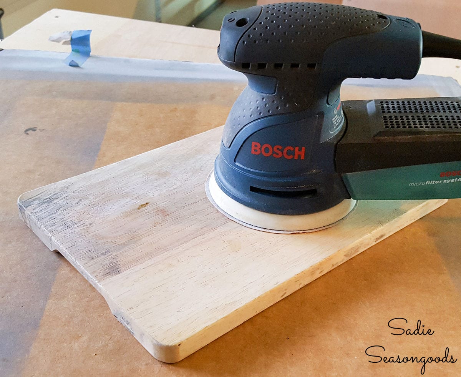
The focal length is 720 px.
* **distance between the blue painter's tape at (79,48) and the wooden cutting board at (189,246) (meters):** 0.432
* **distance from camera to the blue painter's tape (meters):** 0.914
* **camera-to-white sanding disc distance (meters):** 0.603
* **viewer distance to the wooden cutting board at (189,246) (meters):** 0.579
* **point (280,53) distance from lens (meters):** 0.538
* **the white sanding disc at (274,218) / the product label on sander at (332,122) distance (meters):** 0.093
